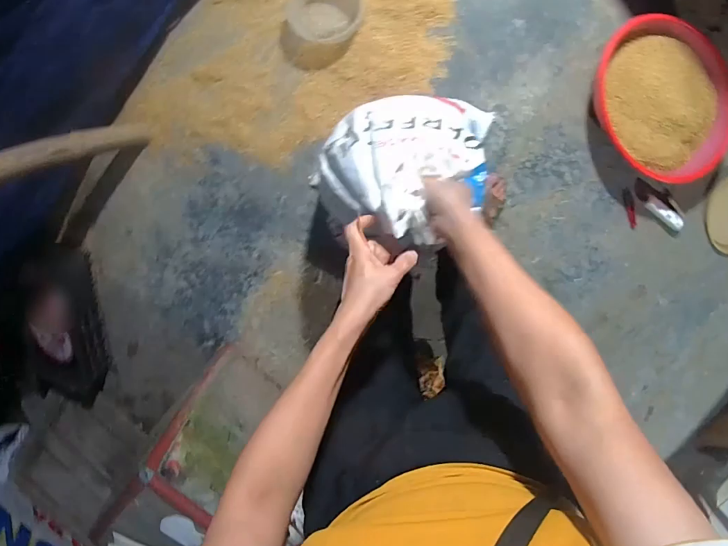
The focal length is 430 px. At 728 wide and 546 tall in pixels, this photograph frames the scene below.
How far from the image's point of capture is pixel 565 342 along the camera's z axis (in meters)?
0.30

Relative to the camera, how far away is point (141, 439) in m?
1.44

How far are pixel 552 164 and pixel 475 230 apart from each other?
2.597 ft

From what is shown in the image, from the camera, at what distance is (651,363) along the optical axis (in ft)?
3.98

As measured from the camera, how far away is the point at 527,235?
1.10m

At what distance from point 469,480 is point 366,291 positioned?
21.7 cm

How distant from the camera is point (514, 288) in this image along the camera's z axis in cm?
35.1

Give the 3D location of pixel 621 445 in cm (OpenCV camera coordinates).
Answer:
(16.5, 11.3, 22.5)

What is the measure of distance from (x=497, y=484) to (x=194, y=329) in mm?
1183

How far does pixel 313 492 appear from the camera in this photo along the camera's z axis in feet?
1.41

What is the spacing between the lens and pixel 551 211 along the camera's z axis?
42.39 inches

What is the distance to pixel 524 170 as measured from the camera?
1050 mm

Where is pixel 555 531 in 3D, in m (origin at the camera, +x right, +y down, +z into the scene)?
(0.124, 0.176, 0.229)

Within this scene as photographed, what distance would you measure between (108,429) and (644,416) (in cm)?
208.0

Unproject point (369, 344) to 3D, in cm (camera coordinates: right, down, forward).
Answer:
(0.8, 11.4, 67.2)

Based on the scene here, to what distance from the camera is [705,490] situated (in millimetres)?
1435

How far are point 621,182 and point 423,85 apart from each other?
62.3cm

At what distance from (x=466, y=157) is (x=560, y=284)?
0.71 m
